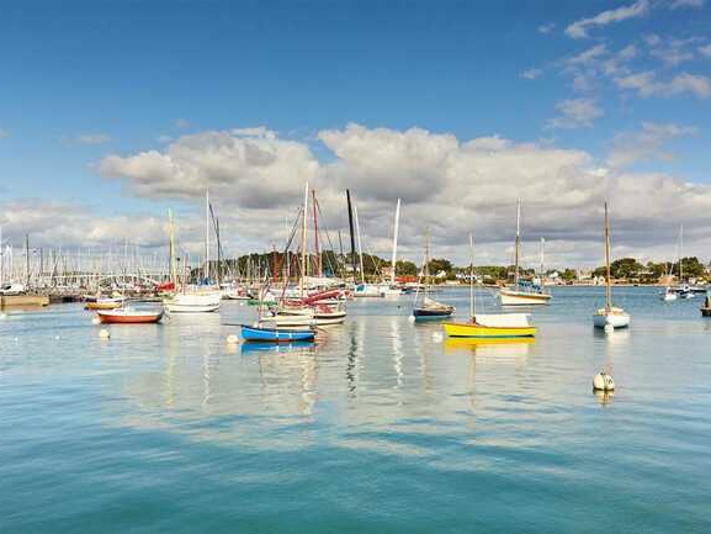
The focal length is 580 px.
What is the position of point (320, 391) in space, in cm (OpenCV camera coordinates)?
(-182, 657, 3043)

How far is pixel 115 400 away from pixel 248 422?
9.14m

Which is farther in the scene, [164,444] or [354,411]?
[354,411]

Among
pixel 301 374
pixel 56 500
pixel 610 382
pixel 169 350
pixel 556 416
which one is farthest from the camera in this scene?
pixel 169 350

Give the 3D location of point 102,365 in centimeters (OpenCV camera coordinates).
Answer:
(-1809, 707, 4103)

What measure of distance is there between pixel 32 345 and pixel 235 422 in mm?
39396

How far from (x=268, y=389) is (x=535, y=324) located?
2173 inches

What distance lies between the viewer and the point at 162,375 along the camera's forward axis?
36306mm

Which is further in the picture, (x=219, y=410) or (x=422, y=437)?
(x=219, y=410)

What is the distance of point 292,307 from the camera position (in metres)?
69.8

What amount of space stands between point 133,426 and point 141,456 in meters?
4.46

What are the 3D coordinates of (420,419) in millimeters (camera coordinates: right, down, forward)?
(2752, 6457, 24469)

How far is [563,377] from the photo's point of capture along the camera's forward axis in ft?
116

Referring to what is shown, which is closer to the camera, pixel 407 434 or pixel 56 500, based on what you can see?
pixel 56 500

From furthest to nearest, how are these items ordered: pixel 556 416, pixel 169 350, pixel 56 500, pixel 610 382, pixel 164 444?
pixel 169 350 > pixel 610 382 > pixel 556 416 > pixel 164 444 > pixel 56 500

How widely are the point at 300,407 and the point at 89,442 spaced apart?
9.09 metres

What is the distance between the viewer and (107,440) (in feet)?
70.2

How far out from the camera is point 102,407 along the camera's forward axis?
2706 centimetres

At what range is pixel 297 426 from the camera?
23.3m

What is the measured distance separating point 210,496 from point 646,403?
70.7 feet

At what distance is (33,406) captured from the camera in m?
27.7

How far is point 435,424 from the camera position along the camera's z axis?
23620 millimetres

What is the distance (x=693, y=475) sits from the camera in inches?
699
